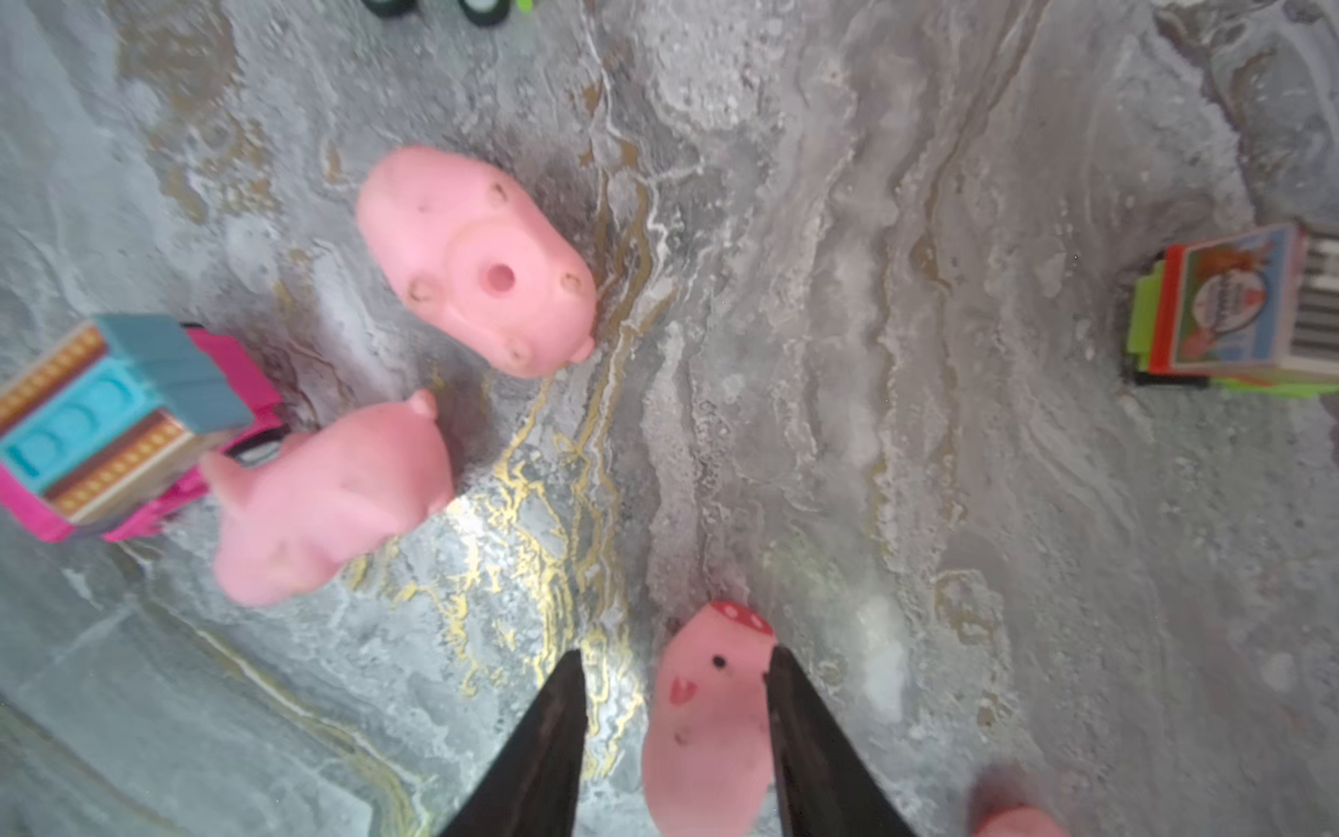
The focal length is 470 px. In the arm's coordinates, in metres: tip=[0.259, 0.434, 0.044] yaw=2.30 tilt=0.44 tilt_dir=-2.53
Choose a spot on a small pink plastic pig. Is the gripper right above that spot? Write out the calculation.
Small pink plastic pig: pixel (471, 254)
Going straight down, the gripper lands at: (669, 639)
Gap right in the picture: about -0.038 m
Gap up in the picture: about 0.079 m
Picture right, in the arm's axes = (cos(yaw), sin(yaw)) = (cos(2.30), sin(2.30)) = (-0.666, 0.746)
Picture up, in the arm's axes = (-sin(yaw), cos(yaw)) = (-0.746, -0.666)
Move = gap right * picture right + gap up * picture up = -0.038 * (-0.666, 0.746) + 0.079 * (-0.746, -0.666) = (-0.034, -0.081) m
Target = tip + move = (0.259, 0.434) + (-0.034, -0.081) = (0.225, 0.353) m
Distance to move = sqrt((-0.034)^2 + (-0.081)^2) = 0.088 m
Lined up (within 0.02 m)? 0.088 >= 0.02, so no
